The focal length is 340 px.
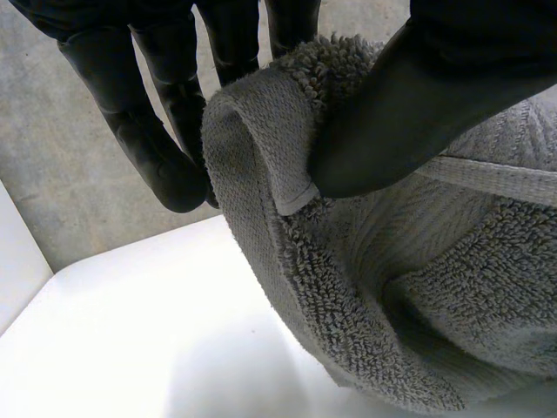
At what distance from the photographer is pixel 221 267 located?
445 millimetres

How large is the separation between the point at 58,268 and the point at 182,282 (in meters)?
0.344

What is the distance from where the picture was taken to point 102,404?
0.275 metres

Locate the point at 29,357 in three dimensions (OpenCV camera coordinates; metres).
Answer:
(-0.275, 0.160, 0.372)

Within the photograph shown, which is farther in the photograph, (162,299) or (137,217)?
(137,217)

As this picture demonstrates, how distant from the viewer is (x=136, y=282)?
1.559ft

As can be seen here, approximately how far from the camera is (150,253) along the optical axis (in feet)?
1.866

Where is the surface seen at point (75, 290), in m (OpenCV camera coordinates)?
(-0.307, 0.118, 0.510)

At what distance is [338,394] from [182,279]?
27.9cm

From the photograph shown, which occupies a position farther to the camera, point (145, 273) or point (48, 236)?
point (48, 236)

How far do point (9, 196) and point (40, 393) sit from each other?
0.393 metres

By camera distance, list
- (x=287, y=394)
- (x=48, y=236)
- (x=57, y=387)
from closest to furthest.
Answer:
(x=287, y=394) < (x=57, y=387) < (x=48, y=236)

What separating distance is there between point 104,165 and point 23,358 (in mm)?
331

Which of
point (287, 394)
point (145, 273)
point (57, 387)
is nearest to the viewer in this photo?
point (287, 394)

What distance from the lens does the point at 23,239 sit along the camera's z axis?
1.849 ft

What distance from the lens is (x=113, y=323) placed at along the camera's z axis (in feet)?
1.273

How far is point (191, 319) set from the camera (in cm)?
35.2

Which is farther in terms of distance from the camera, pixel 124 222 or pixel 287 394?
pixel 124 222

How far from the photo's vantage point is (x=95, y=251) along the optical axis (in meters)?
0.636

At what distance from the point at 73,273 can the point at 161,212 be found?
177 mm

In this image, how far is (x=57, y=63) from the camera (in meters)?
0.537

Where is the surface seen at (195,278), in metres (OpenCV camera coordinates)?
(-0.107, 0.085, 0.436)

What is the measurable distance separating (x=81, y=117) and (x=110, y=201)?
0.495 ft
